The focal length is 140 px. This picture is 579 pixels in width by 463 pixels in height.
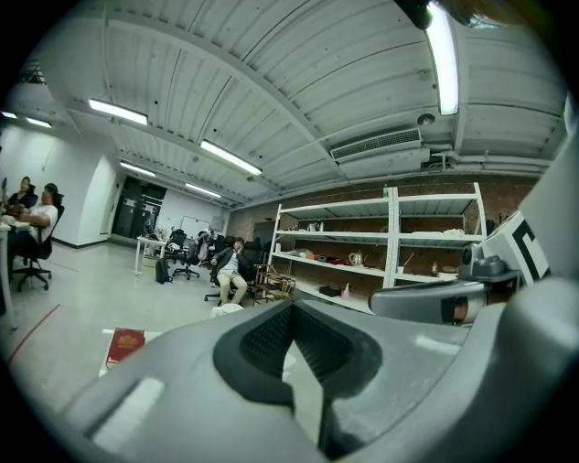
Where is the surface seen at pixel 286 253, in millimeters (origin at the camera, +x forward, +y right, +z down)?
(2325, -47, 366)

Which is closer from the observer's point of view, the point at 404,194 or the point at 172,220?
the point at 404,194

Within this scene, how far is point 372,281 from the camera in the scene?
1796 mm

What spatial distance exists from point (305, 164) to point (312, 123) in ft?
3.31

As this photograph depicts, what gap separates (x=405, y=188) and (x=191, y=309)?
357.7cm

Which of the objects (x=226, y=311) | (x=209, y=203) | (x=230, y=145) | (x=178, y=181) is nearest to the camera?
(x=226, y=311)

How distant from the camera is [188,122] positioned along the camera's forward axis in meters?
1.66

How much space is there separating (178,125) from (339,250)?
3.61m

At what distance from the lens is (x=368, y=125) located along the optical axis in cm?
140.3

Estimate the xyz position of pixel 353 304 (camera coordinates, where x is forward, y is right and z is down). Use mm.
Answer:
(1365, 717, 818)

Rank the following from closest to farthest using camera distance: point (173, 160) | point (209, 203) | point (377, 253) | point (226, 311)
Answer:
point (226, 311) → point (377, 253) → point (173, 160) → point (209, 203)

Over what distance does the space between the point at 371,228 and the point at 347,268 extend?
2.907 ft

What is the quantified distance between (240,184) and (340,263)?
3714 mm

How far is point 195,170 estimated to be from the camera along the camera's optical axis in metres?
3.39

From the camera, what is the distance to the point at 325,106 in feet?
4.31

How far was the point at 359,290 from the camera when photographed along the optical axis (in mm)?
1889

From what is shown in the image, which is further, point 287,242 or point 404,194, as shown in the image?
point 287,242

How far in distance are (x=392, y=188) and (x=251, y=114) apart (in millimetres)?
2087

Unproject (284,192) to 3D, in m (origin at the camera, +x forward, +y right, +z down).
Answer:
(3.529, -0.144, -1.016)

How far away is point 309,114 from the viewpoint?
1.48 metres

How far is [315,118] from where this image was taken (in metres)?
1.52

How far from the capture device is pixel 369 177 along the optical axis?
6.741 feet

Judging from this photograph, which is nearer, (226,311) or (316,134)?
(226,311)
